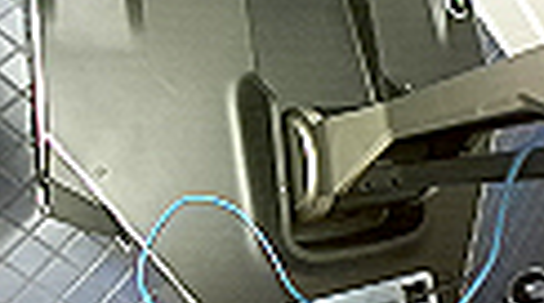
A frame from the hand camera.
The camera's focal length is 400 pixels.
1. What's the depth to the tiled floor at <2, 282>? Reply in plain English.
Seen from the camera, the tiled floor at <2, 282> lies at a depth of 61.5 centimeters.
2. What's the depth to the spot at pixel <220, 113>? Reply in plain English.
Seen from the camera, the spot at pixel <220, 113> lies at a depth of 45.6 centimeters.
3. What's the depth to the spot at pixel <158, 15>? Reply in plain English.
Seen from the camera, the spot at pixel <158, 15> lies at a depth of 46.2 centimeters.
